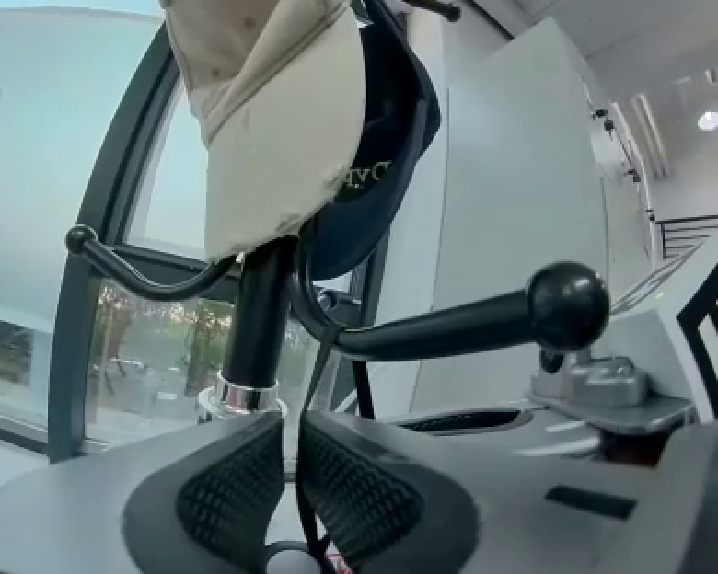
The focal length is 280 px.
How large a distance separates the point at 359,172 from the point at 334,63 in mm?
120

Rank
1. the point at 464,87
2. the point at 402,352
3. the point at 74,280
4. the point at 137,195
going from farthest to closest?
the point at 464,87 > the point at 137,195 > the point at 74,280 > the point at 402,352

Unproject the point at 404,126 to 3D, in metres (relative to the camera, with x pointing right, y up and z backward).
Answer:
(0.038, 0.119, -0.193)

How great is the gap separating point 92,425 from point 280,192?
1.030m

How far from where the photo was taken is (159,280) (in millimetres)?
636

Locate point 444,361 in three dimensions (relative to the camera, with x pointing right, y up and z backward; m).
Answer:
(0.215, -0.183, -0.687)

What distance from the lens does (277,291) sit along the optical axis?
13.4 cm

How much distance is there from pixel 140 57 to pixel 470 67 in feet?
3.630

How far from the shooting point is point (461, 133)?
76.4 cm

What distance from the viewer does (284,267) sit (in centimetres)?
13.2

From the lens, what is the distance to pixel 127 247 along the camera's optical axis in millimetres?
584

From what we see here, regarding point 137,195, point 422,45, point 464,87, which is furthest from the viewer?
point 422,45

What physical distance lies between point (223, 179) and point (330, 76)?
0.071 m

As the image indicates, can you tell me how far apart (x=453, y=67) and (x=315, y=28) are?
100.8cm

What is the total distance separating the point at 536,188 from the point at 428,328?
0.635m

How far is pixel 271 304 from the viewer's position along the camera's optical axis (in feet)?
0.440

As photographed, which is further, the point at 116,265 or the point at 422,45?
the point at 422,45

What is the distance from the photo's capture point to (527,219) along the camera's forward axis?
0.566 m

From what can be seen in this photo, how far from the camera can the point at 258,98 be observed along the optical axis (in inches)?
4.36

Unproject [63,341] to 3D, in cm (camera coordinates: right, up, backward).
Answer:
(-75.5, -15.5, -46.4)

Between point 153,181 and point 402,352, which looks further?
point 153,181

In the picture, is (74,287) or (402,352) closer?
(402,352)

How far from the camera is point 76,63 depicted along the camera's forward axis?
0.467 metres
